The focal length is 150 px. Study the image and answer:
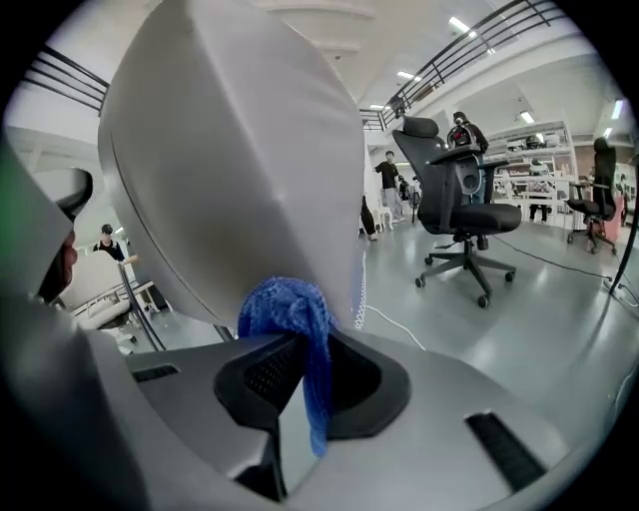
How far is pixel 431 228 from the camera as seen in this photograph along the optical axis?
80.4 cm

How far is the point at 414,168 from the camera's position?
775 mm

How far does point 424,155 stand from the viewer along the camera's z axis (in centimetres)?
78.1

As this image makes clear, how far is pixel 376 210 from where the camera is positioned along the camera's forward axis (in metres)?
2.591

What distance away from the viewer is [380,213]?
8.431ft
